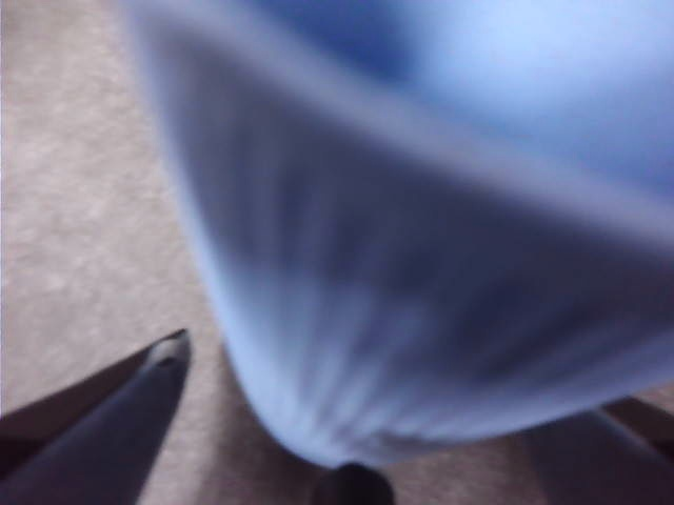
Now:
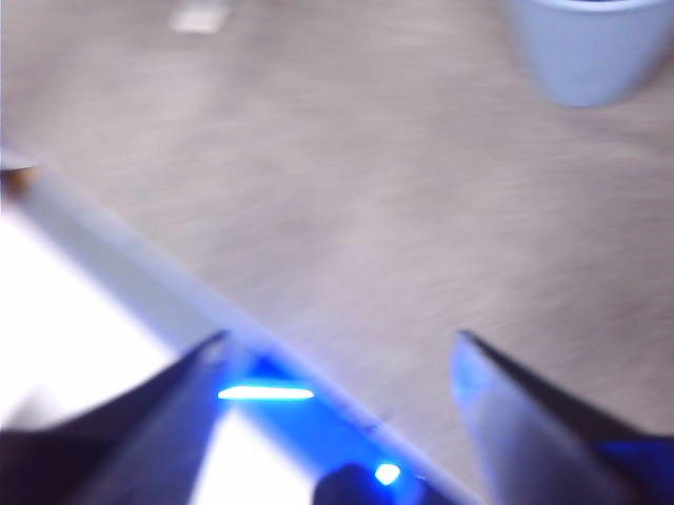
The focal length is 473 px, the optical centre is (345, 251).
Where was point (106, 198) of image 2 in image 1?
out of view
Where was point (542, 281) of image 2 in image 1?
out of view
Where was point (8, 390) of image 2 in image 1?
out of view
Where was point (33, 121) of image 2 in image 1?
out of view
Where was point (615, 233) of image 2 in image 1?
out of view
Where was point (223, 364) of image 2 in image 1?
on the gripper
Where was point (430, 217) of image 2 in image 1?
out of view
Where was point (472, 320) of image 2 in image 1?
out of view
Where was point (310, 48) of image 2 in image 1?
out of view
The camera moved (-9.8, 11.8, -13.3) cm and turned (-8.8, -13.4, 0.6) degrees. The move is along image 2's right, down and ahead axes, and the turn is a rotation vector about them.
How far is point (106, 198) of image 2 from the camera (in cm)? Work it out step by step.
Match in image 1: out of view, so can't triangulate
Estimated depth ~ 37.4 cm
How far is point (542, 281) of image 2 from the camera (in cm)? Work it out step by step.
Match in image 1: out of view, so can't triangulate
Estimated depth ~ 25.6 cm
